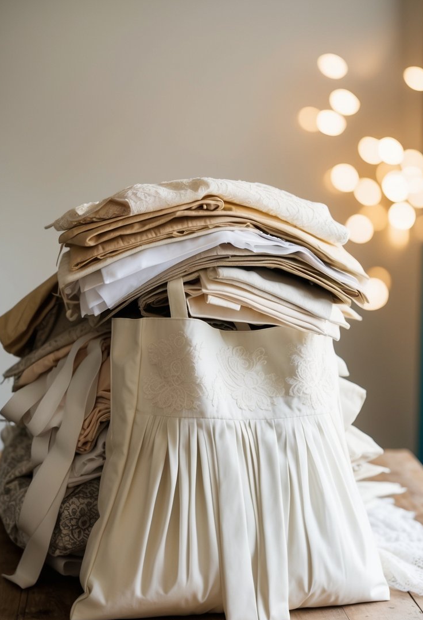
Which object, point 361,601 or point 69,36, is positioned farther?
point 69,36

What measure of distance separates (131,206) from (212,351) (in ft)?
1.02

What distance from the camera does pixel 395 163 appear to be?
2663 millimetres

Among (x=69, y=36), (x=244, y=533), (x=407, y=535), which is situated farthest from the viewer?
(x=69, y=36)

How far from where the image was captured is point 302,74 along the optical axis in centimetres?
267

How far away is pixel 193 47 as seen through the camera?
2625 millimetres

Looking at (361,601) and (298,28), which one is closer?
(361,601)

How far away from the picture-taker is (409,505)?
1.88 metres

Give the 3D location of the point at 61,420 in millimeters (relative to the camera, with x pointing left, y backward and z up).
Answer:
(321, -1419, -236)

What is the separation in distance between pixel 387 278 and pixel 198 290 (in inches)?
64.6

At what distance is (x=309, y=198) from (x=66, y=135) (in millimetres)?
995

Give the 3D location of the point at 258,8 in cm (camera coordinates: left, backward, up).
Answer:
(-19, -264, 119)

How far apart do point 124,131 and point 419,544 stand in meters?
1.84

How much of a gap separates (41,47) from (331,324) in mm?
1830

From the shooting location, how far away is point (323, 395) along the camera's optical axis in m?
1.34

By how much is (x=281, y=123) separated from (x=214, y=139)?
275 mm

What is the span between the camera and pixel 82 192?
8.62ft

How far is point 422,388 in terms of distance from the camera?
8.71ft

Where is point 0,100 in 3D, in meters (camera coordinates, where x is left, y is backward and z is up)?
(0.81, -2.58, 0.81)

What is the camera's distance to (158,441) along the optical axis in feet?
4.05

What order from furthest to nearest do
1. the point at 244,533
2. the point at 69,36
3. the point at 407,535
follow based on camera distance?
the point at 69,36 > the point at 407,535 > the point at 244,533

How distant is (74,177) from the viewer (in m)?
2.62

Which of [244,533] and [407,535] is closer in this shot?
[244,533]
